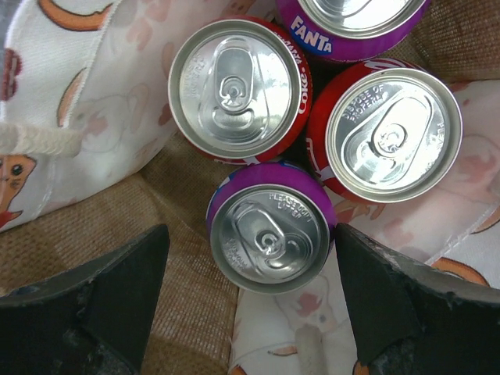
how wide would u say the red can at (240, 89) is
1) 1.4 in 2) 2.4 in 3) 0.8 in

2)

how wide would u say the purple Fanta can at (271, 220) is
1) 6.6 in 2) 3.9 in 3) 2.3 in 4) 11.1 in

3)

